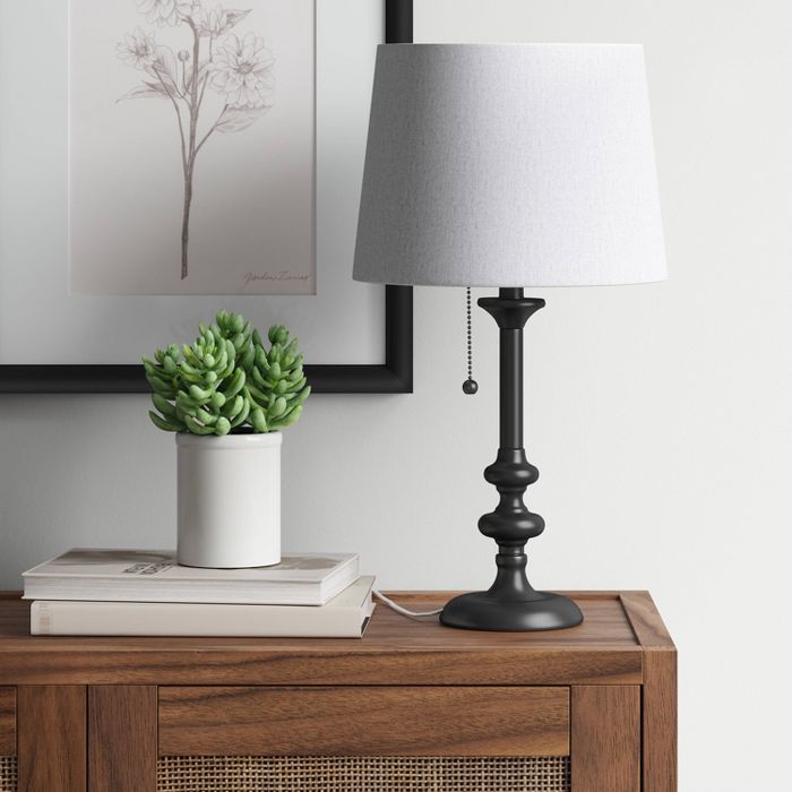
(1) What's the distance from my viewpoint to the table lamp located at (x=508, y=225)? Answer in a sentence.
Solution: The range from the camera to the table lamp located at (x=508, y=225) is 5.3 ft.
(2) What's the distance from my viewpoint to the white ceramic pot located at (x=229, y=500)? Answer in a sentence.
Solution: The range from the camera to the white ceramic pot located at (x=229, y=500) is 5.7 ft.
(3) What's the distance from my viewpoint to the white book located at (x=207, y=618)? Answer in a sentence.
Solution: The range from the camera to the white book located at (x=207, y=618) is 5.5 ft.
